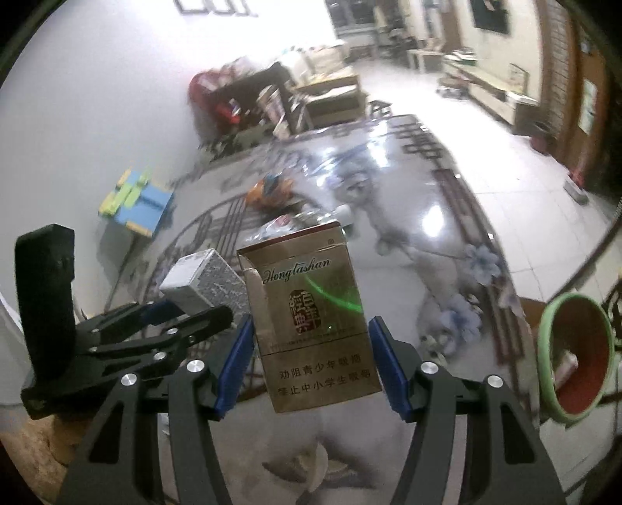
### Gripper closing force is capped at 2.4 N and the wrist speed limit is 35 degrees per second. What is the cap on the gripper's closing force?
The closing force is capped at 2.4 N.

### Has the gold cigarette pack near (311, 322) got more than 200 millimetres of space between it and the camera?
No.

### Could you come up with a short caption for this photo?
Gripper holding a gold pack indoors

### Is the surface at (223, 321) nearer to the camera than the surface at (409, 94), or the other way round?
The surface at (223, 321).

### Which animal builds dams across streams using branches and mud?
The beaver

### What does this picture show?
A black gripper with blue pads holds a gold pack with Chinese writing over a shiny patterned table, with a bright tiled room behind it.

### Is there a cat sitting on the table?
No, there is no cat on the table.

